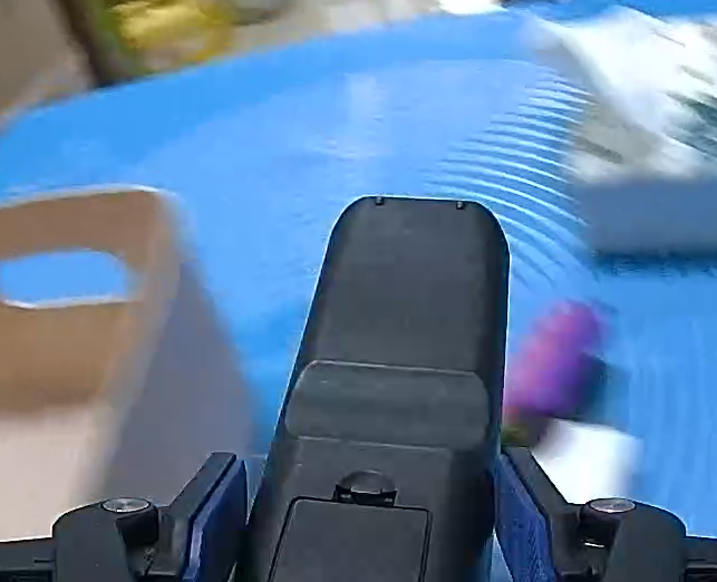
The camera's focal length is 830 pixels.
**Work out how far point [15, 408] is from the camera's viewpoint.**
Point [15, 408] sits about 0.410 m away.

**Work out how far point [155, 138] is from the camera's viewpoint.**
Point [155, 138] sits about 0.587 m away.

**Work out how far point [231, 45] is from the camera's viewpoint.**
Point [231, 45] sits about 1.661 m away.

**Work out how far point [580, 177] is from the camera's viewpoint.**
Point [580, 177] sits about 0.356 m away.

**Work out how far point [73, 424] is from the camera's viewpoint.**
Point [73, 424] sits about 0.401 m away.

